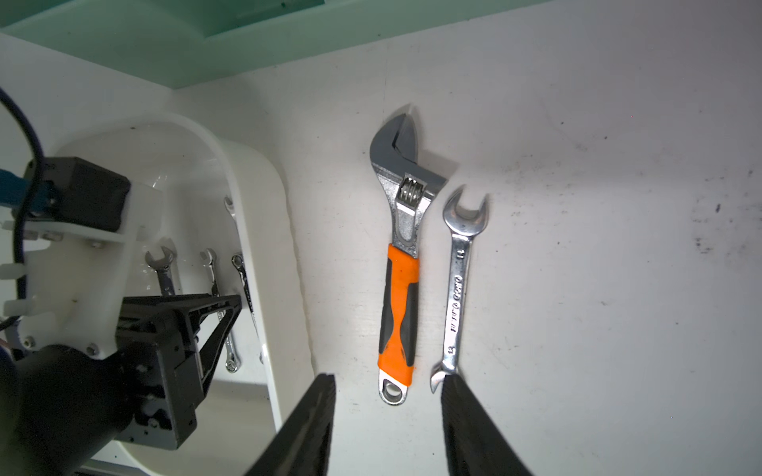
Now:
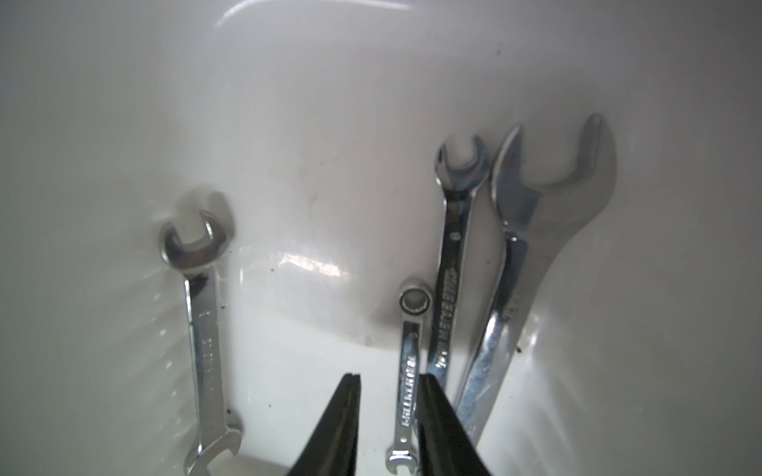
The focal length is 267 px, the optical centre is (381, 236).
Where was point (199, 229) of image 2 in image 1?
[159, 253]
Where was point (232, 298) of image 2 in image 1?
[178, 282]
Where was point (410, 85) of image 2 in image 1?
[207, 181]
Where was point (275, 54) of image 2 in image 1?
[169, 185]
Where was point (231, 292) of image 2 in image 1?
[177, 279]
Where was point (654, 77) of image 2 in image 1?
[273, 154]
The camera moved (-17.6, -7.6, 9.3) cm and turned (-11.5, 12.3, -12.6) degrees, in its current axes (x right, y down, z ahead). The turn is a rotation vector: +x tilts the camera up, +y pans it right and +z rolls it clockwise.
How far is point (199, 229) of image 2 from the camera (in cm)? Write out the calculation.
Same point in image 1: (159, 253)
Lens distortion: small
With the camera's turn undone = (159, 253) rotated by (11.5, -12.3, 12.6) degrees = (38, 126)
Parallax in x = 38 - 199 = -161 px
Pixels from centre = 38 - 381 = -343 px
Depth = (focal length × move right - pixels from centre × move ahead) / parallax = (267 × (-17.6) - (-343) × 9.3) / (-161) = (-4699.2 - (-3189.9)) / (-161) = -1509.3 / (-161) = 9.4 cm
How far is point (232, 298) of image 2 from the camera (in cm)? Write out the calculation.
Same point in image 1: (178, 282)
Lens distortion: small
With the camera's turn undone = (178, 282) rotated by (11.5, -12.3, 12.6) degrees = (67, 169)
Parallax in x = 67 - 232 = -165 px
Pixels from centre = 67 - 381 = -314 px
Depth = (focal length × move right - pixels from centre × move ahead) / parallax = (267 × (-17.6) - (-314) × 9.3) / (-165) = (-4699.2 - (-2920.2)) / (-165) = -1779 / (-165) = 10.8 cm
